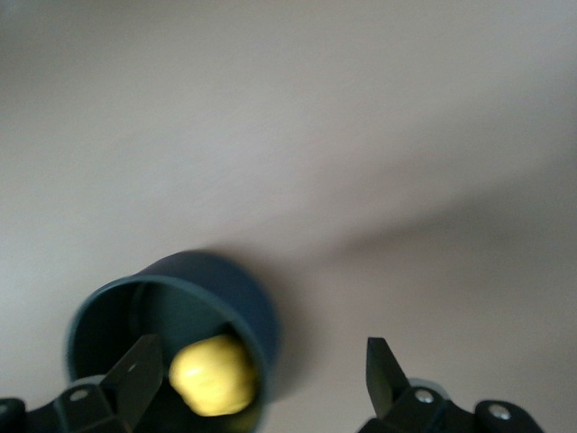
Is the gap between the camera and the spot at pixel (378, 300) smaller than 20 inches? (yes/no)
Yes
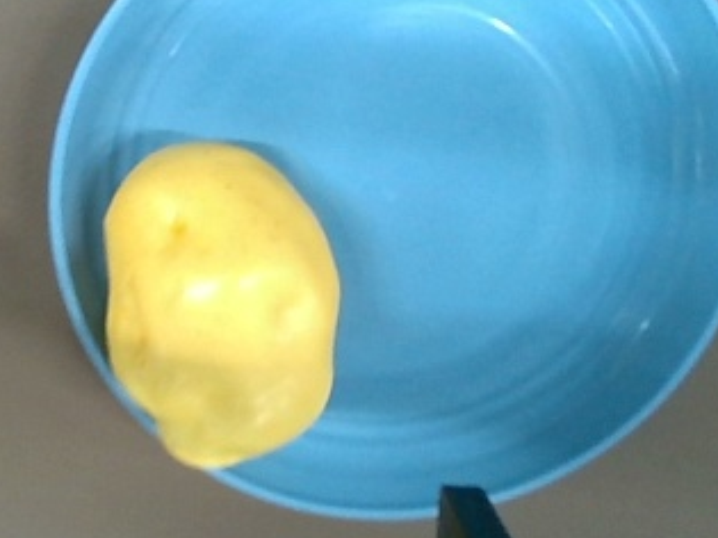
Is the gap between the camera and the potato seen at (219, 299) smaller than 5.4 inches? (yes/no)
No
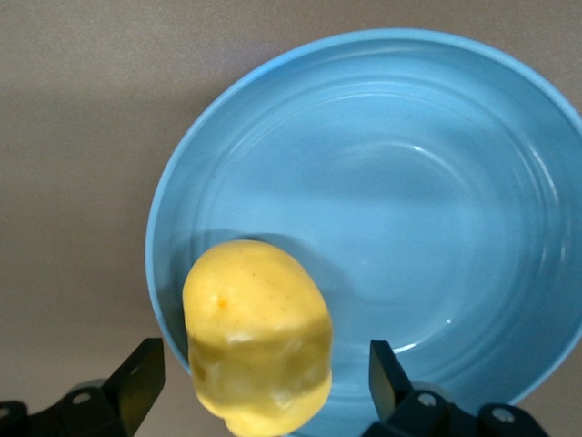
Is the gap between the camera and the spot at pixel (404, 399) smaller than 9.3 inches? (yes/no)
Yes
